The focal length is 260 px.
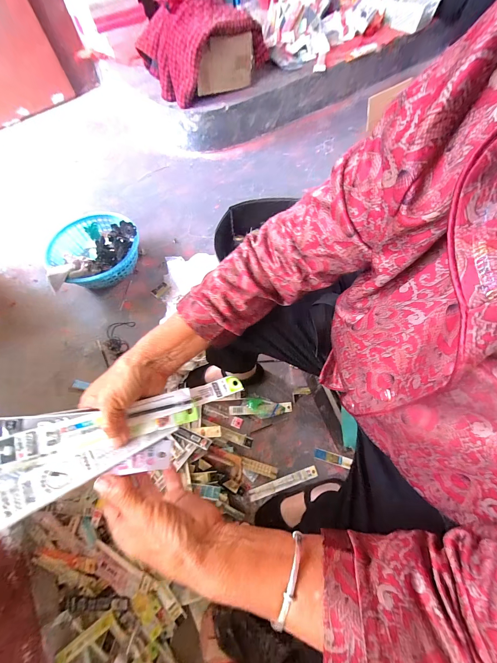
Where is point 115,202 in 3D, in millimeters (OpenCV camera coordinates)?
(-609, -589, 1178)

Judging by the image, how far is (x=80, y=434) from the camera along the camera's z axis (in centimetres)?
26.4

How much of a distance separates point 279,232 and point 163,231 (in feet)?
3.11

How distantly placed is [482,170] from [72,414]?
1.195 ft

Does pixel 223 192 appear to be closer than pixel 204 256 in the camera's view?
No

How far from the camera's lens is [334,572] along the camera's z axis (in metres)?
0.20

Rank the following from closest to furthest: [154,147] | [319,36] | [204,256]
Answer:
[204,256] → [154,147] → [319,36]

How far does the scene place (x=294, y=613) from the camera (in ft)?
0.62

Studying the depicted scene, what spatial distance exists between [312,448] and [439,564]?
501 mm

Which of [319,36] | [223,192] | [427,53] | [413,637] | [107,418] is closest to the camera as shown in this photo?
[413,637]

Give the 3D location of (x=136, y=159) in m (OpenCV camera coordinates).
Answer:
(-0.583, -0.896, 1.344)

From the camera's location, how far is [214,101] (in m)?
1.22

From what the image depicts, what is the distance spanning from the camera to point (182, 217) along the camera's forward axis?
3.653ft

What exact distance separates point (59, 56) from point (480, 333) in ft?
7.88

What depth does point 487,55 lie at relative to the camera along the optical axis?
116 millimetres

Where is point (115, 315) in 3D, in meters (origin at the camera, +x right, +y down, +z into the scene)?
(-0.456, -0.054, 0.884)

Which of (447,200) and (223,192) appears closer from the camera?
(447,200)

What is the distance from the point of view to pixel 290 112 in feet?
4.65

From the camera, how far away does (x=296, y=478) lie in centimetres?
65.4

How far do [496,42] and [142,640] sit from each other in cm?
94.0

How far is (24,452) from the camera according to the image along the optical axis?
9.54 inches

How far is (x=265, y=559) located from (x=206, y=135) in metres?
1.57
